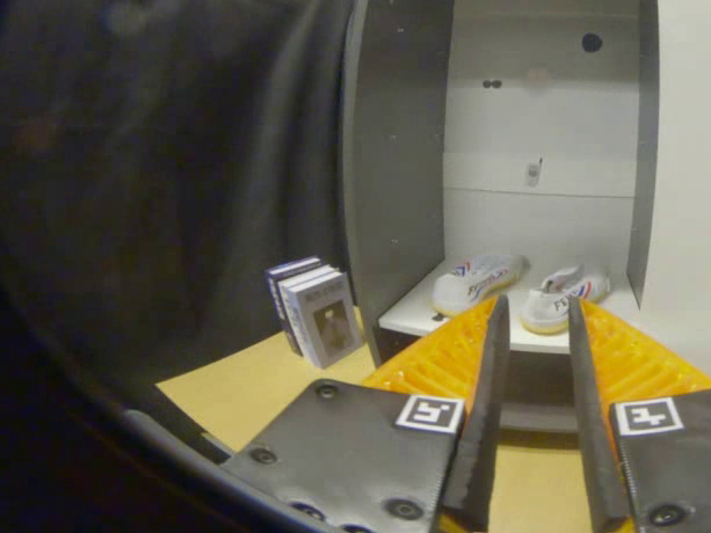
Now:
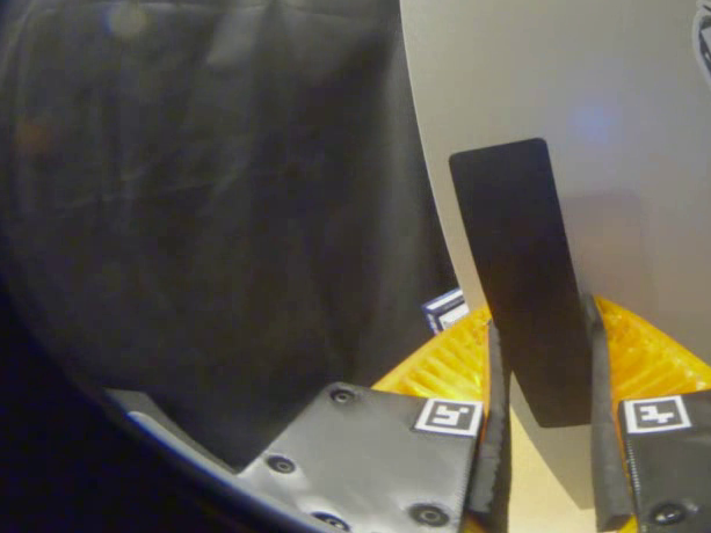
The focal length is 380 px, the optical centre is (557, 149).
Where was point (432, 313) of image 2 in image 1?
[272, 278]
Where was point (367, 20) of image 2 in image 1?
[273, 7]
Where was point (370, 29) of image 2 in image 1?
[273, 16]
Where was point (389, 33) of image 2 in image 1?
[290, 22]
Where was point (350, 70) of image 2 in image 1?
[245, 51]
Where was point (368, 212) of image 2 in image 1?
[230, 177]
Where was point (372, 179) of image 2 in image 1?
[239, 149]
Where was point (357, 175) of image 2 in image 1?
[228, 144]
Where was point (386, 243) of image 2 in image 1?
[239, 206]
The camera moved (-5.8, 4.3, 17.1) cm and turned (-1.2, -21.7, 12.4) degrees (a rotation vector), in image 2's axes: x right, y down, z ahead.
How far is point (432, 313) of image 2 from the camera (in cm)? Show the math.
In image 1: (272, 278)
Lens distortion: too large to triangulate
Estimated depth ≈ 54.5 cm
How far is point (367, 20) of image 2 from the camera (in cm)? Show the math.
In image 1: (273, 7)
Lens distortion: too large to triangulate
Estimated depth ≈ 71.1 cm
